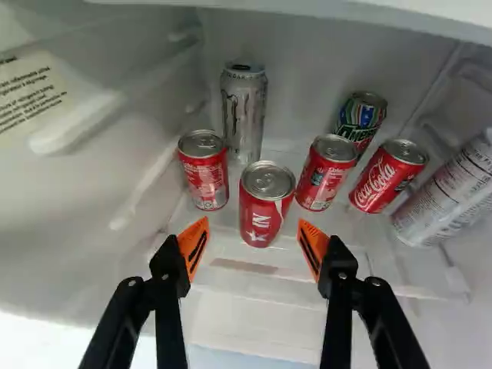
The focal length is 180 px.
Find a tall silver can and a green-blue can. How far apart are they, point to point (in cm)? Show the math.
Tall silver can: at (244, 111), depth ≈ 25.4 cm
Green-blue can: at (360, 119), depth ≈ 27.6 cm
Offset across the image ≈ 17.5 cm
Depth offset = 27.6 - 25.4 = 2.2 cm
Total distance = sqrt(offset across the image^2 + depth offset^2) = sqrt(17.5^2 + 2.2^2) = 17.6 cm
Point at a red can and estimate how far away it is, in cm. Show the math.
Location: (261, 218)
Edges: (239, 200), (288, 208)
Size in pixels = sqrt((288 - 239)^2 + (208 - 200)^2) = 50 px
Physical size ≈ 5.1 cm
Depth = focal length * physical size / size in pixels = 180 * 5.1 / 50 = 18.4 cm
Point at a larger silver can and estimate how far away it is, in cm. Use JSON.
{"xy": [446, 193], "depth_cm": 19.2}
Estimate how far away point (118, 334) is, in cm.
8.7
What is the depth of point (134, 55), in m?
0.156
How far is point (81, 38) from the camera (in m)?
0.110
